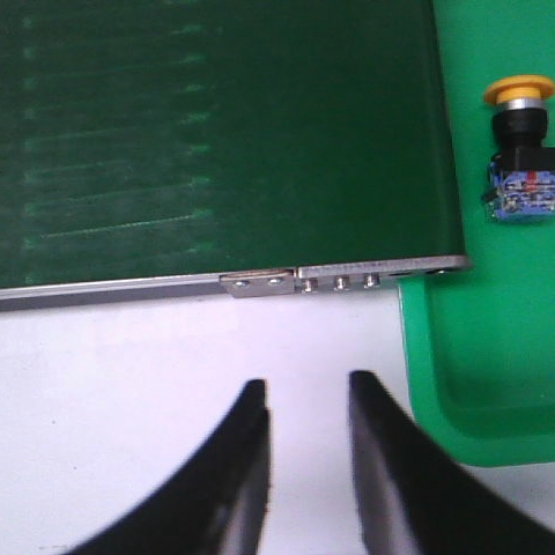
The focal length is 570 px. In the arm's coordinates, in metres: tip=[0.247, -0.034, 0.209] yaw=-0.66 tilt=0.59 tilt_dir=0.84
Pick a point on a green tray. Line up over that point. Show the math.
Green tray: at (544, 349)
Where the gripper would land: (301, 405)
Offset right in the picture ≈ 0.133 m
Offset up in the picture ≈ 0.027 m
Picture right, in the arm's axes = (cos(yaw), sin(yaw)) = (cos(-0.66), sin(-0.66)) = (0.790, -0.613)
Picture up, in the arm's axes = (-sin(yaw), cos(yaw)) = (0.613, 0.790)
Move = offset right * picture right + offset up * picture up = 0.133 * (0.790, -0.613) + 0.027 * (0.613, 0.790) = (0.122, -0.060) m
Goal = tip + move = (0.247, -0.034) + (0.122, -0.060) = (0.369, -0.094) m
Length of the move = sqrt(0.122^2 + (-0.060)^2) = 0.136 m
Already lined up (within 0.02 m)? 0.136 >= 0.02, so no
